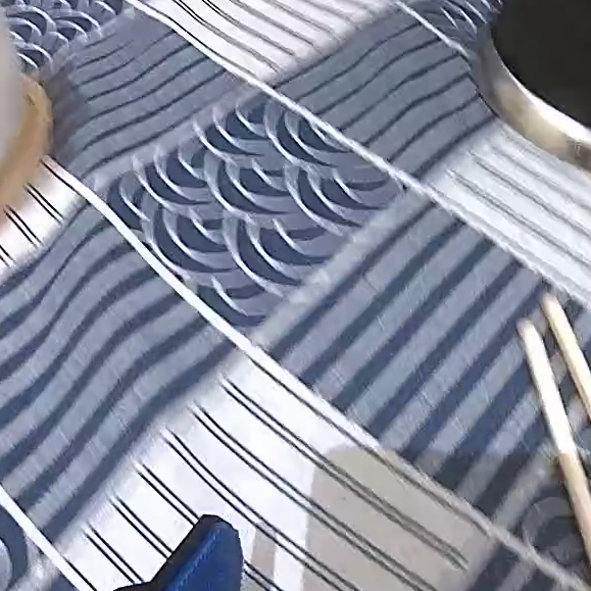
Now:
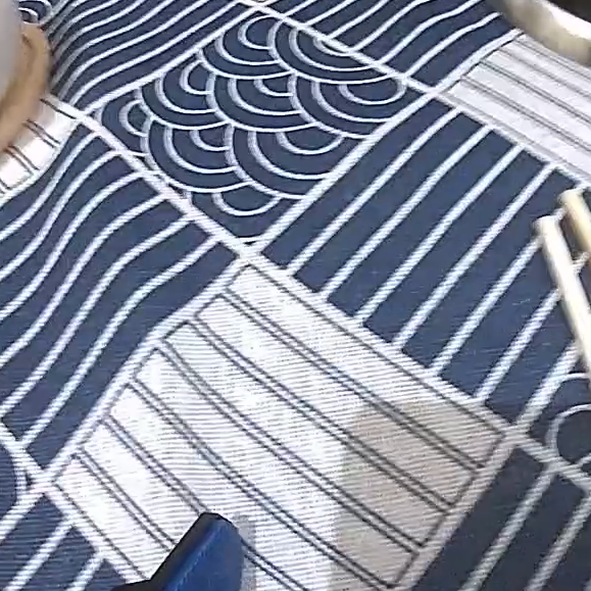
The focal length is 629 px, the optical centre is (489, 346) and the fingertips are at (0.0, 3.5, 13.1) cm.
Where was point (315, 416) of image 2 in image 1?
[312, 508]
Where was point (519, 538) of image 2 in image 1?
out of view
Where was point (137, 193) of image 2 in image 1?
[137, 273]
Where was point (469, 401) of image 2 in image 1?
[451, 496]
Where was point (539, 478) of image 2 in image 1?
[515, 568]
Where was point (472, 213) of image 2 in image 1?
[455, 313]
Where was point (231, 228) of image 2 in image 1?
[227, 316]
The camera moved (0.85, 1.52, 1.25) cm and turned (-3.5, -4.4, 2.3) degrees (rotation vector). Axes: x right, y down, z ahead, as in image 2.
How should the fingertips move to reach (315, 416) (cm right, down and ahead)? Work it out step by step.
In image 1: (312, 508)
Lens distortion: too large to triangulate
Depth: about 12.8 cm
Right of the camera = (x - centre x) * depth / focal length = (315 - 489) * 12.8 / 629 = -3.5 cm
Down from the camera = (y - centre y) * depth / focal length = (416 - 346) * 12.8 / 629 = 1.4 cm
Offset = (right, down, depth) - fingertips = (-3.5, 1.4, 12.8) - (0.0, 3.5, 13.1) = (-3.5, -2.1, -0.3) cm
Between the fingers? no
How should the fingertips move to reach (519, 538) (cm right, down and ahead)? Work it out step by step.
In image 1: out of view, so can't triangulate
Depth: about 12.4 cm
Right of the camera = (x - centre x) * depth / focal length = (519 - 489) * 12.4 / 629 = 0.6 cm
Down from the camera = (y - centre y) * depth / focal length = (538 - 346) * 12.4 / 629 = 3.8 cm
Offset = (right, down, depth) - fingertips = (0.6, 3.8, 12.4) - (0.0, 3.5, 13.1) = (0.6, 0.3, -0.7) cm
Between the fingers? yes
